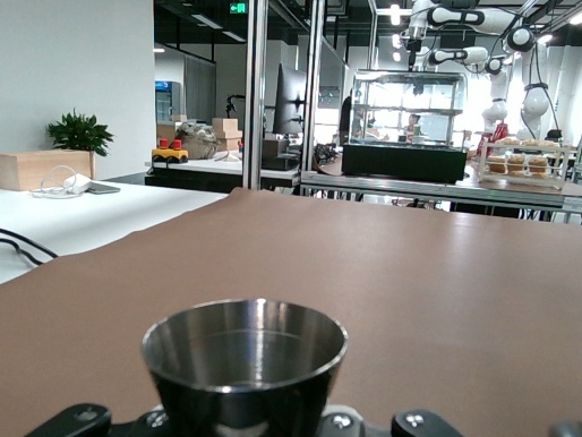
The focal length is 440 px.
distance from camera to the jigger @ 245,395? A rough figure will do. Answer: 5 in
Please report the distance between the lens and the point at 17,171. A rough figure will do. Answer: 44 in
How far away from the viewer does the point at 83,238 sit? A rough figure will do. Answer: 30 in
